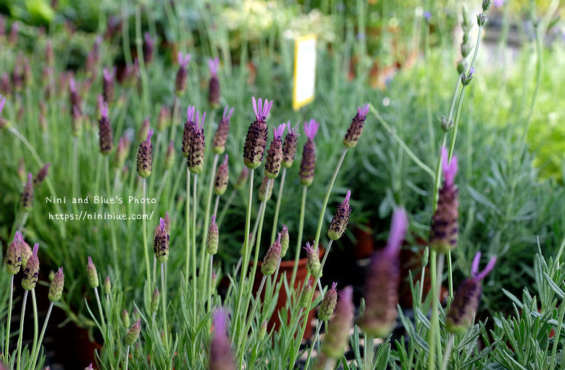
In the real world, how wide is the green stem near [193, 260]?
0.2 cm

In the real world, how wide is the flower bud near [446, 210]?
1.2 cm

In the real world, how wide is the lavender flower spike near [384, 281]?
1.5 cm

